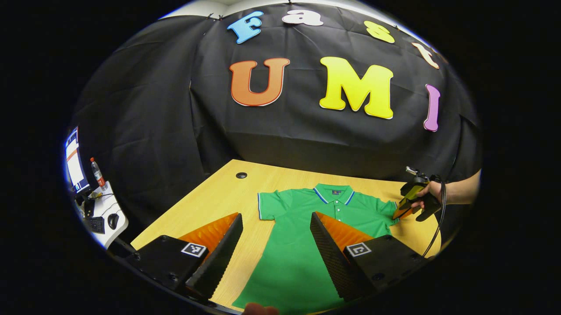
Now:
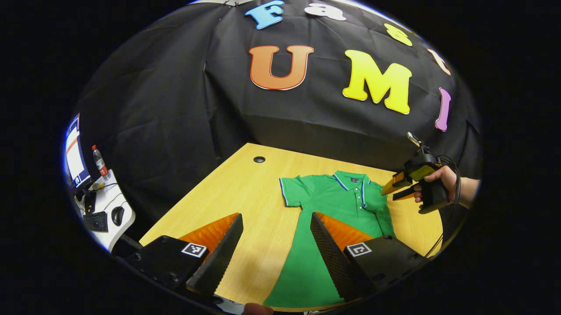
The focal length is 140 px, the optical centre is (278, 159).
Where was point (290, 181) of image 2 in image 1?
[268, 195]
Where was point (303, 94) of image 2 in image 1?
[281, 109]
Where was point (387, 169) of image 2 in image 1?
[373, 178]
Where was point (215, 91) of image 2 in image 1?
[200, 109]
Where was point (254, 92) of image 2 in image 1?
[235, 109]
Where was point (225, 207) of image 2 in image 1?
[204, 219]
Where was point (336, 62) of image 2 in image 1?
[312, 72]
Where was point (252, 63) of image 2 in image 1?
[233, 80]
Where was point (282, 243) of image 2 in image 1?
[252, 254]
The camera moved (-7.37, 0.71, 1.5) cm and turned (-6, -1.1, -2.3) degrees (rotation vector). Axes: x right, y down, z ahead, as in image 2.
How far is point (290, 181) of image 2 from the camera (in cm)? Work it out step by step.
Match in image 1: (268, 195)
Lens distortion: too large to triangulate
Estimated depth ≈ 48.2 cm
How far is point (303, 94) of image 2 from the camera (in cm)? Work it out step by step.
Match in image 1: (281, 109)
Lens distortion: too large to triangulate
Estimated depth ≈ 53.5 cm
